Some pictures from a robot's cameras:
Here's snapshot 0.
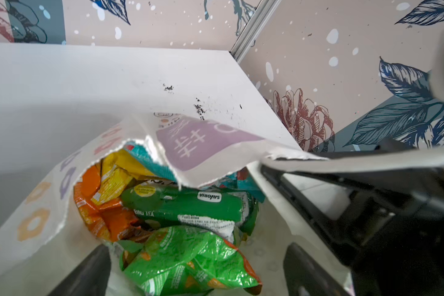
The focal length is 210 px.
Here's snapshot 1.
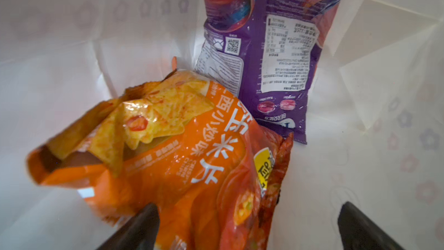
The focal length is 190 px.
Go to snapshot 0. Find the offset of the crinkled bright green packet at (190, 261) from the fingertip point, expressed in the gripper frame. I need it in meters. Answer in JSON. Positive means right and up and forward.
{"right_m": -0.005, "up_m": -0.095, "forward_m": 0.059}
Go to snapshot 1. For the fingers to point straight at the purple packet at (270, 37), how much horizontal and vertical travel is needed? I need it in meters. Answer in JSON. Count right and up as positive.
{"right_m": 0.020, "up_m": 0.064}
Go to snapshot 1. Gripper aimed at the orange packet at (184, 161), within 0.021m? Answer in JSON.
{"answer": false}
